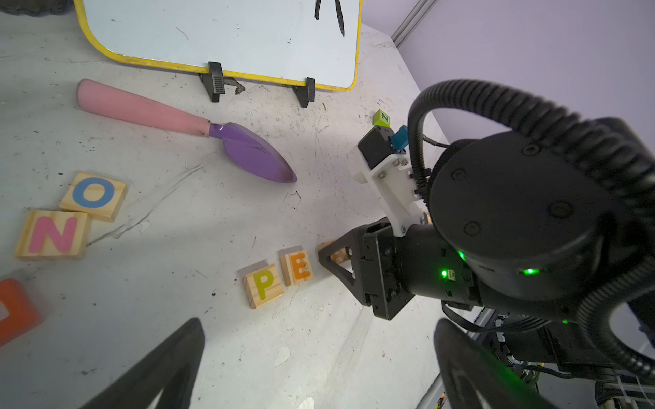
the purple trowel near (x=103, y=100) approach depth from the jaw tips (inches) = 5.9
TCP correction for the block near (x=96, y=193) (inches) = 6.8 left and 0.5 up
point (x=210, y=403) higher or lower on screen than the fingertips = lower
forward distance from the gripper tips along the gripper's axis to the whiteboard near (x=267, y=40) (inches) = 11.5
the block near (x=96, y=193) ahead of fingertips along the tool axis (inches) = 3.8
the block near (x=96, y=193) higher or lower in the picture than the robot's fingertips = higher
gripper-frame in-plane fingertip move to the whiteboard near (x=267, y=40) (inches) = 2.8 left and 5.1 up
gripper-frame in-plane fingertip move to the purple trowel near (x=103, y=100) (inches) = 7.4 left and 2.9 up
